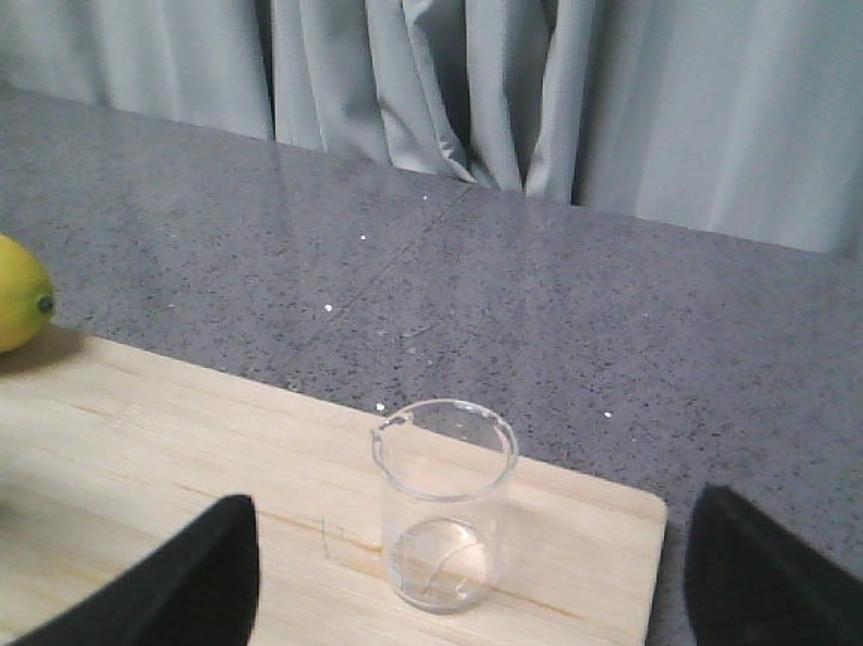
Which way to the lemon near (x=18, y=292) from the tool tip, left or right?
left
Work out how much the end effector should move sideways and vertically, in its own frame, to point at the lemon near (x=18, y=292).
left: 21.2 cm and down: 2.7 cm
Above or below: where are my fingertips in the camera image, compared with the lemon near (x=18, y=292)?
below
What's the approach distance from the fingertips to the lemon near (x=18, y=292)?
23.1 cm
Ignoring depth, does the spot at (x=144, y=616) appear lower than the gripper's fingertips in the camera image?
yes
